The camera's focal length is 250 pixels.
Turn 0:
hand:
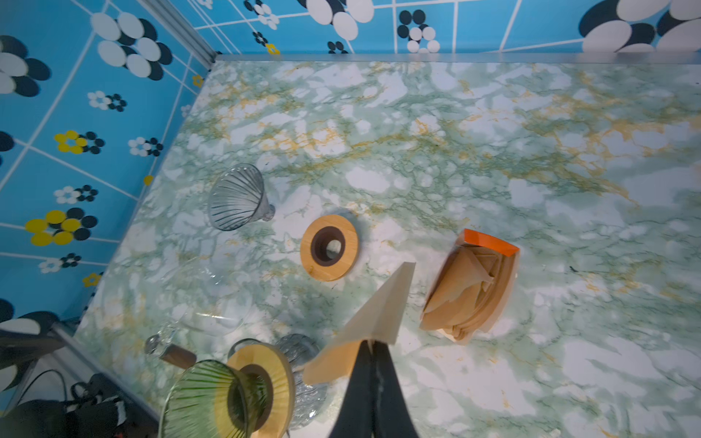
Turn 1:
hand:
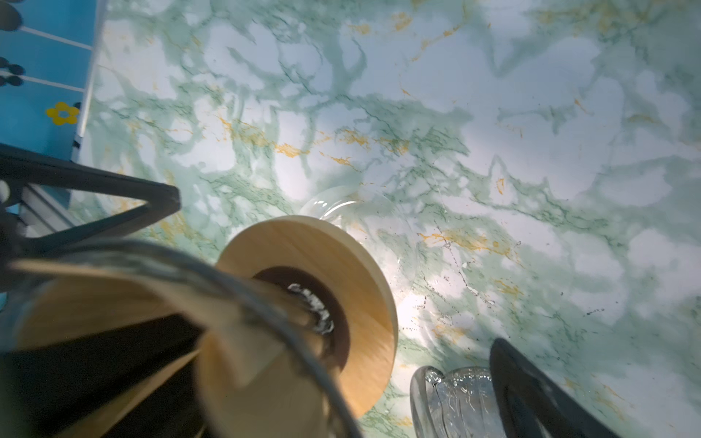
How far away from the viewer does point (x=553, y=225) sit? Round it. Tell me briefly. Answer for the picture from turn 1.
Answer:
19 centimeters, roughly.
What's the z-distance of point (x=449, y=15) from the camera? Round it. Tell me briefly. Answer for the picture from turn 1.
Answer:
I'd say 19 centimeters.
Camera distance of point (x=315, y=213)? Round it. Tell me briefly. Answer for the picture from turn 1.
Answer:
It's roughly 24 centimeters from the lens.
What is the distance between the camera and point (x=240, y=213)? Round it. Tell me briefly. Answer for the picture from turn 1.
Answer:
It's about 27 centimeters away.
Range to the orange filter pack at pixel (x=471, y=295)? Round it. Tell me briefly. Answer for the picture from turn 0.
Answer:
I'd say 24 centimeters.
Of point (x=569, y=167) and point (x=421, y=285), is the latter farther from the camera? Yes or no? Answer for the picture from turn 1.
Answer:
Yes
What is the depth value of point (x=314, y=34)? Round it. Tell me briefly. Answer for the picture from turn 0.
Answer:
About 55 centimeters from the camera.
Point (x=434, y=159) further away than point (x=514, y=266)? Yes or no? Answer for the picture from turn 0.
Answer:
Yes
